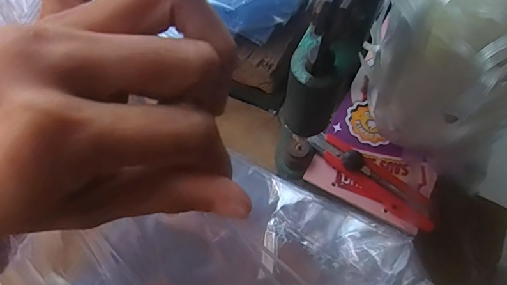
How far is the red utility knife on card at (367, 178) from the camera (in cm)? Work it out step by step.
Edges: (307, 139), (429, 218)
True span ≈ 15.1 cm
Span in pixels = √((429 - 307)² + (218 - 139)²) = 145 px
Focal length ≈ 380 px
Distance = focal length × true span / span in pixels = 380 × 15.1 / 145 = 39.6 cm
